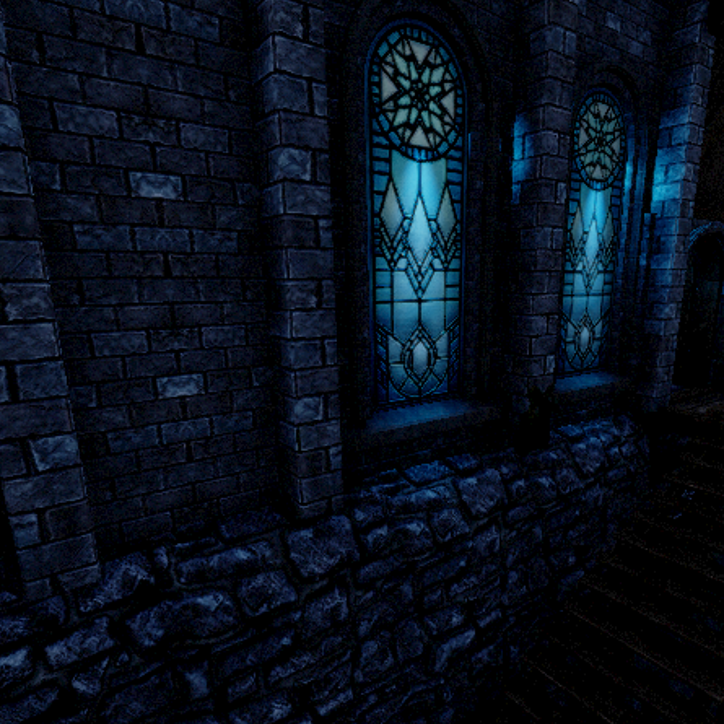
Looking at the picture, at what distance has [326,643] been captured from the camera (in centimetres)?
462

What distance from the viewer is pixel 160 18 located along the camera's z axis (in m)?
4.10

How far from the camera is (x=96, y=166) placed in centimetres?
399

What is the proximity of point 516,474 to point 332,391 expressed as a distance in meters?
2.88

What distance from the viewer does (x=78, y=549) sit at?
375 cm

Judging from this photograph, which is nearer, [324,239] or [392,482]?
[324,239]

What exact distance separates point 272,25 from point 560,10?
3248 millimetres

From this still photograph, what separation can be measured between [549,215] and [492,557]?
156 inches

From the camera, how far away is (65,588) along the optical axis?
12.2ft

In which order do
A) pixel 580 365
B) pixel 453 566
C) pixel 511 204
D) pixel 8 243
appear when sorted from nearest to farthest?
1. pixel 8 243
2. pixel 453 566
3. pixel 511 204
4. pixel 580 365

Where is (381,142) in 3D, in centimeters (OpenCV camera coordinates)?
(22, -205, 519)

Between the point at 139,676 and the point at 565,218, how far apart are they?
6423mm

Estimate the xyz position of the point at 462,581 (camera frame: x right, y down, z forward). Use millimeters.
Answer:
(1127, 2456, 5489)

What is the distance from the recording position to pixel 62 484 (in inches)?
144

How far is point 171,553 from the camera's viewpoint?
433cm

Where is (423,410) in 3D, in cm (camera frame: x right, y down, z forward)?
(71, 56, 575)

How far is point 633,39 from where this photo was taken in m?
6.86

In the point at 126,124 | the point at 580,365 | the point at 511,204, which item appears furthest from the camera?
the point at 580,365

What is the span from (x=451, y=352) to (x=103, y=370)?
11.5 ft

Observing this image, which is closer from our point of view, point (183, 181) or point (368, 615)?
point (183, 181)

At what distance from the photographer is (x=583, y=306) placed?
7168 mm

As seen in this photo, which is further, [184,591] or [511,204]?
[511,204]

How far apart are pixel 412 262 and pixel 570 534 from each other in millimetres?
4082
